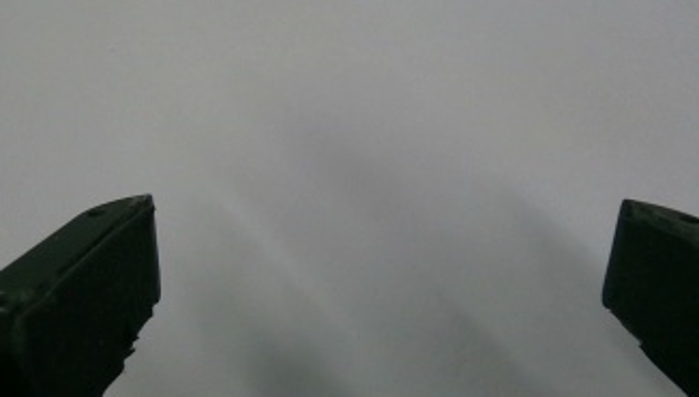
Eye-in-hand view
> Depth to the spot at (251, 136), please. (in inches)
About 6.2in.
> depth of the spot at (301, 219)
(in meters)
About 0.142m.
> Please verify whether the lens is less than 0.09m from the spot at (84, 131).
No.
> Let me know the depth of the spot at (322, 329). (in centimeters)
About 12.6cm.
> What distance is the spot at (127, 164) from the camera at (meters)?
About 0.152m.
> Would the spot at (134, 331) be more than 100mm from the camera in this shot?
No.
